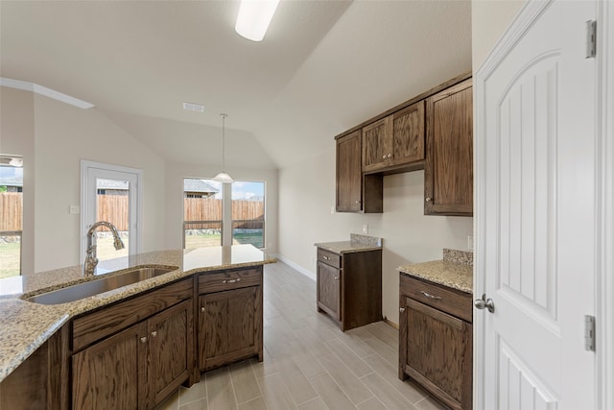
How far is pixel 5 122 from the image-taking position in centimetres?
276

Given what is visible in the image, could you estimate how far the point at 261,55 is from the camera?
223cm

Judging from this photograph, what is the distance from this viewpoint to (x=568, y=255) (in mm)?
681

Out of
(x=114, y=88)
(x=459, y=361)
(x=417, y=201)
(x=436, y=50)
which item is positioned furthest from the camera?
(x=114, y=88)

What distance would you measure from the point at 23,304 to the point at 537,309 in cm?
217

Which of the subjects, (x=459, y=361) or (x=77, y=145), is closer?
(x=459, y=361)

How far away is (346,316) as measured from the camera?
269 cm

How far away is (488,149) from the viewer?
1.10 m

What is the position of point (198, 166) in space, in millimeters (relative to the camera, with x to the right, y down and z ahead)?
(-2601, -917, 5578)

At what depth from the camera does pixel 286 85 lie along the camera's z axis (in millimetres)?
2852

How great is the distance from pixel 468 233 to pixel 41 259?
4.92 metres

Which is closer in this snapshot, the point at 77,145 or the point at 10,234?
the point at 10,234

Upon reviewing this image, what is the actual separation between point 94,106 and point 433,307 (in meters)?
4.99

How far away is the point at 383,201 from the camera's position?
9.62 feet

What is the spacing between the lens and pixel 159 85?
9.35 ft

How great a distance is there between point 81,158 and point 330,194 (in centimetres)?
383

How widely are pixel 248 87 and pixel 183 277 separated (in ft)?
7.55

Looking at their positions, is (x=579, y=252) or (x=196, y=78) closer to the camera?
(x=579, y=252)

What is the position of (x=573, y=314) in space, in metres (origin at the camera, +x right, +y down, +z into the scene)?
(0.75, 0.31, 0.65)

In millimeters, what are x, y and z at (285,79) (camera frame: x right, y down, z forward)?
(-248, -1445, 2686)

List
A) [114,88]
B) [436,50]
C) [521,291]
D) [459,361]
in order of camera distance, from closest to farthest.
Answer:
1. [521,291]
2. [459,361]
3. [436,50]
4. [114,88]

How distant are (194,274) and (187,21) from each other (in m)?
1.96

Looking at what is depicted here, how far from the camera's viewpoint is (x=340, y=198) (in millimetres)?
3160
